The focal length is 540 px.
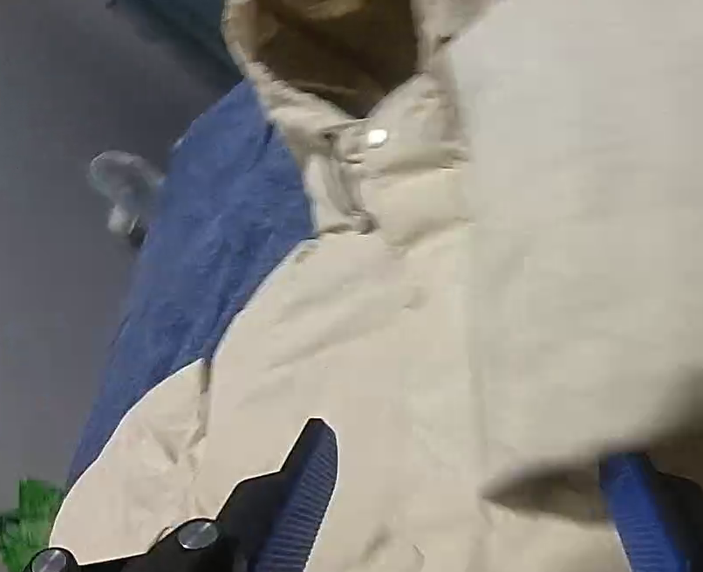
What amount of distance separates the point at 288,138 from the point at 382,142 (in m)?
0.108

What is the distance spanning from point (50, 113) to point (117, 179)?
1.629ft

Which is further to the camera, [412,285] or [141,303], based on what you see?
[141,303]

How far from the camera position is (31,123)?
5.966ft

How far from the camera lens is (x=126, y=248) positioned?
6.595 feet

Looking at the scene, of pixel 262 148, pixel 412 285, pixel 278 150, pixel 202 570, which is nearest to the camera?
pixel 202 570

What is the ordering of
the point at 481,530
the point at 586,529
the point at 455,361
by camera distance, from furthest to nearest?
the point at 455,361
the point at 481,530
the point at 586,529

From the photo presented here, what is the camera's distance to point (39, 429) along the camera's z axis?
1.488 meters

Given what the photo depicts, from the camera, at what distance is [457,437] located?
0.240m

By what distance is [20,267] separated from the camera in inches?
63.46

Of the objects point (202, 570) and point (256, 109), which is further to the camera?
point (256, 109)

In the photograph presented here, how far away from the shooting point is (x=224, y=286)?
595 mm

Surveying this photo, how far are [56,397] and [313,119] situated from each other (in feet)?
5.264

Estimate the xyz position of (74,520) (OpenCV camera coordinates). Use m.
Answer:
(-0.388, 0.300, 0.604)

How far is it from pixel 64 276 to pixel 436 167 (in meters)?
1.793

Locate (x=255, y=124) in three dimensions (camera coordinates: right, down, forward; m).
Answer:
(-0.165, -0.261, 0.848)

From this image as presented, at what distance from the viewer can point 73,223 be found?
184.1cm

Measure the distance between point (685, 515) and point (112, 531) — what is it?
566 mm

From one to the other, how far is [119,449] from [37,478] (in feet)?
3.876

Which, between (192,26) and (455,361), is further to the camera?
(192,26)

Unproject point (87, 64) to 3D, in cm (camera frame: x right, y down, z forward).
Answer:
(-128.7, -101.0, 215.5)

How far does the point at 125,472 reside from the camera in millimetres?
507

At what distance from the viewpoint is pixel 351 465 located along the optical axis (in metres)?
0.290
